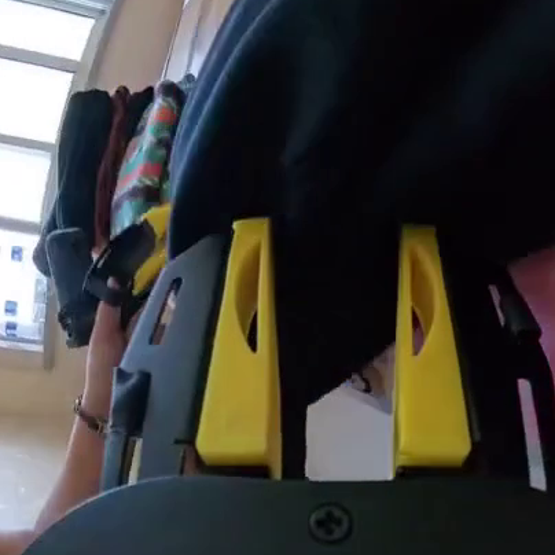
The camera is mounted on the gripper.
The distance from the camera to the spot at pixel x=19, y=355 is 133 cm.
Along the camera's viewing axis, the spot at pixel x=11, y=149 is 137 cm out.
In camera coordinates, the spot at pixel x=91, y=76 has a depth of 133 cm.
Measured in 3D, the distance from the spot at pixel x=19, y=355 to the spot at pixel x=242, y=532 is 166 cm.
